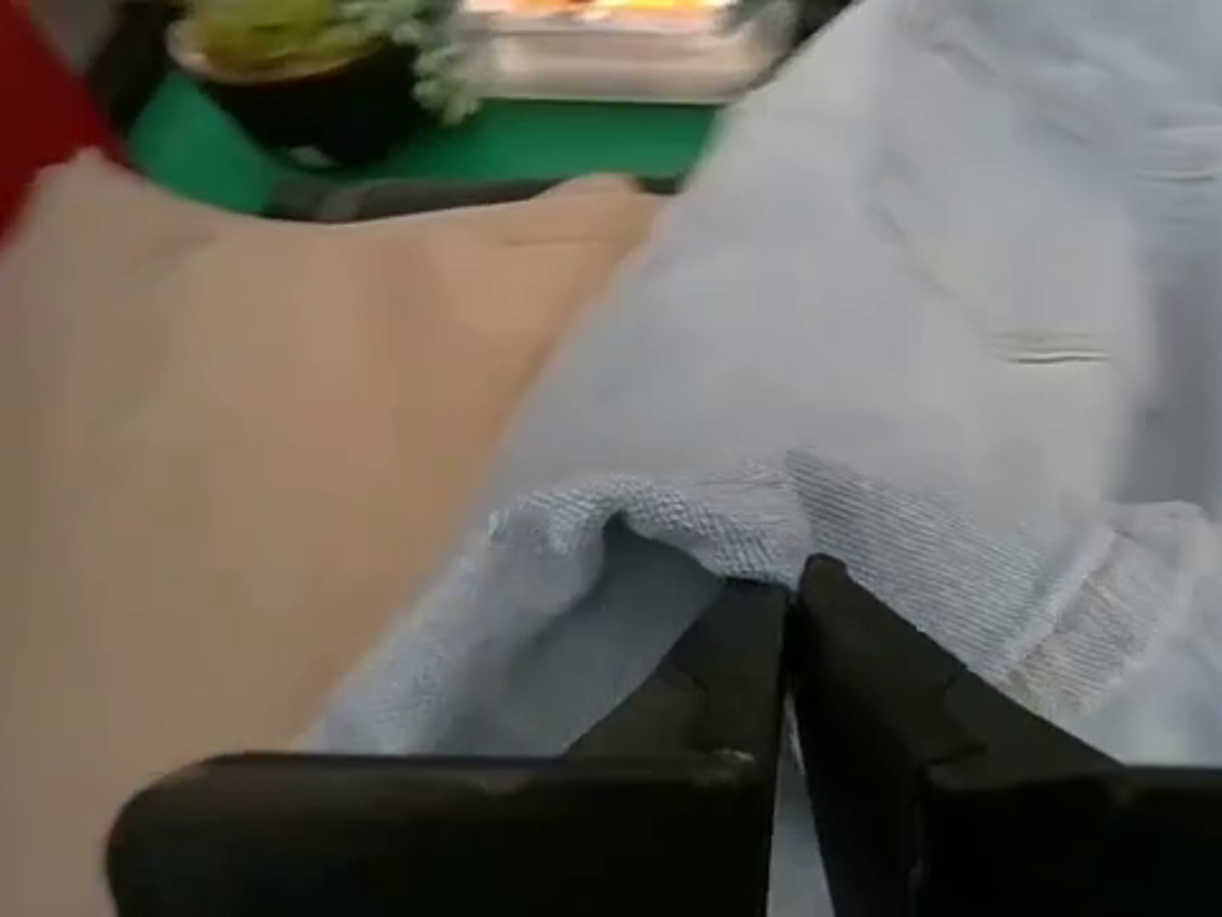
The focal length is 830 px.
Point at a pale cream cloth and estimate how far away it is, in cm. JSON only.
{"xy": [192, 419], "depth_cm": 19.9}
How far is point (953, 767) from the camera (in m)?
0.06
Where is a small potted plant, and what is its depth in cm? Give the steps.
Position in the image: (332, 75)
Edges: (199, 84), (467, 84)
Span in pixels = 467 - 199 = 268 px
Actual span ≈ 10.9 cm
Depth = focal length * actual span / span in pixels = 830 * 10.9 / 268 = 33.8 cm
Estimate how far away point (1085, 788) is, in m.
0.04
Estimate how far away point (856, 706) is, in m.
0.07
